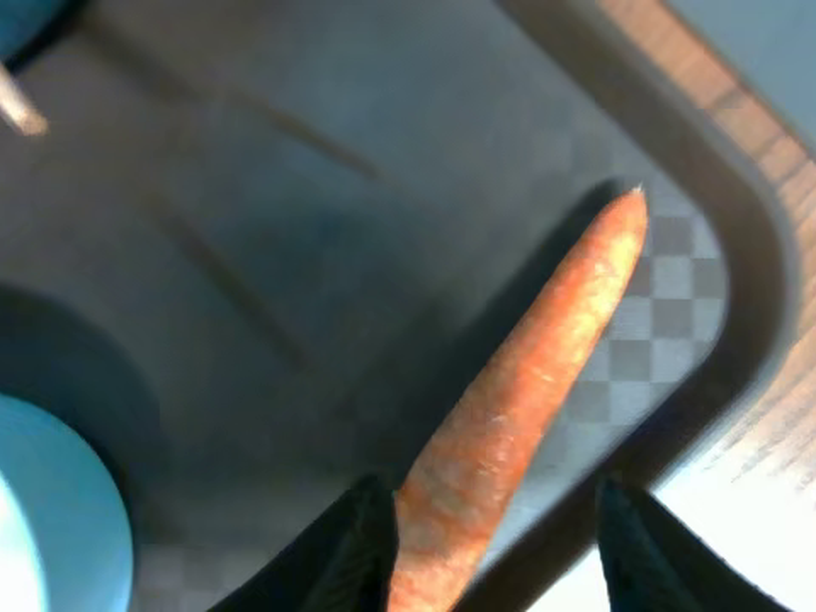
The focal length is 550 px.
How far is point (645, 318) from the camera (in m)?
0.16
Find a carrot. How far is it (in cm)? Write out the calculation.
Pixel: (470, 468)
Endpoints: (474, 379), (552, 421)
Span in pixels = sqrt((552 - 474)**2 + (421 - 379)**2) = 89 px
Real span ~ 2.3 cm
Depth = focal length * real span / span in pixels = 550 * 2.3 / 89 = 14.2 cm
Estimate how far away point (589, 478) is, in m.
0.16
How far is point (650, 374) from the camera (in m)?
0.16
